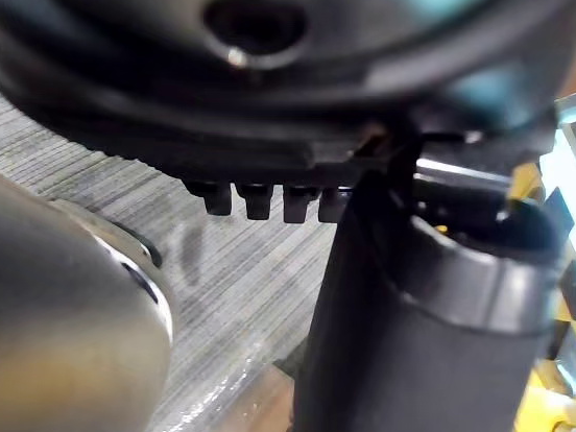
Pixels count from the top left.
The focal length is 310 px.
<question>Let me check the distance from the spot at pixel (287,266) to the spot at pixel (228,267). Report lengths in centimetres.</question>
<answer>13.2 centimetres</answer>
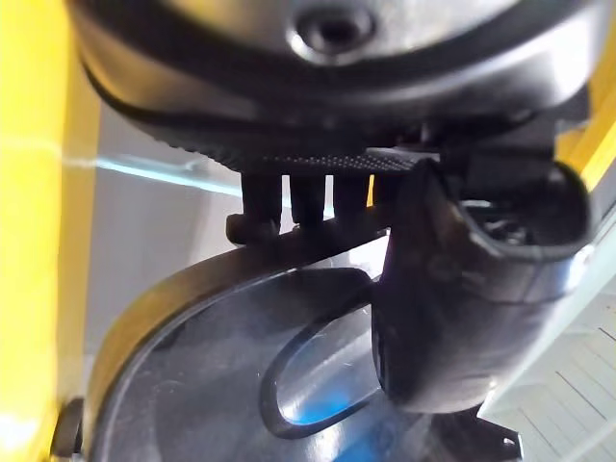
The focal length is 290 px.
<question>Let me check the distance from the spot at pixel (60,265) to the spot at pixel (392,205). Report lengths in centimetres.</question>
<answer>57.2 centimetres</answer>
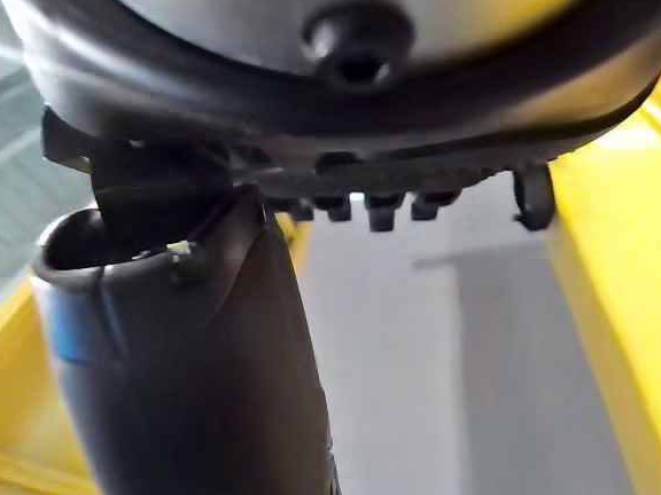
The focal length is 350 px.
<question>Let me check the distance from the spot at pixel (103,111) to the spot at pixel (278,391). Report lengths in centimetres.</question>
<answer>6.2 centimetres</answer>
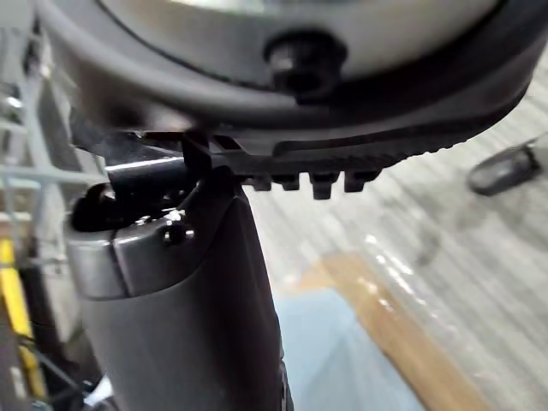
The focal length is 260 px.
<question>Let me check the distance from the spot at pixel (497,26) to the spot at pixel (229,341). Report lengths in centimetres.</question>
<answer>9.0 centimetres</answer>
